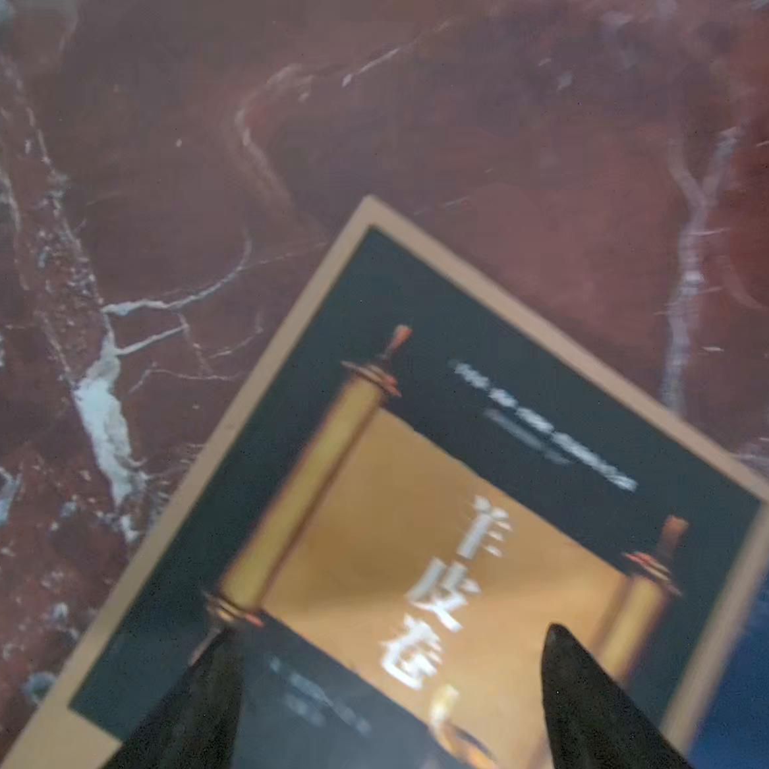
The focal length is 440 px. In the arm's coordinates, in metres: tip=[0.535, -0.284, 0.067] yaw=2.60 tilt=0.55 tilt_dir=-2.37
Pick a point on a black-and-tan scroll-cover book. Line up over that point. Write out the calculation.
Black-and-tan scroll-cover book: at (439, 489)
Spot straight below the gripper: (379, 603)
Offset right in the picture ≈ 0.016 m
Offset up in the picture ≈ 0.028 m
Picture right, in the arm's axes = (cos(yaw), sin(yaw)) = (cos(2.60), sin(2.60)) = (-0.857, 0.516)
Picture up, in the arm's axes = (-sin(yaw), cos(yaw)) = (-0.516, -0.857)
Move = offset right × picture right + offset up × picture up = 0.016 × (-0.857, 0.516) + 0.028 × (-0.516, -0.857) = (-0.028, -0.016) m
Target = tip + move = (0.535, -0.284) + (-0.028, -0.016) = (0.507, -0.300) m
Length of the move = √((-0.028)² + (-0.016)²) = 0.032 m
Lined up already (within 0.02 m)? 0.032 ≥ 0.02, so no
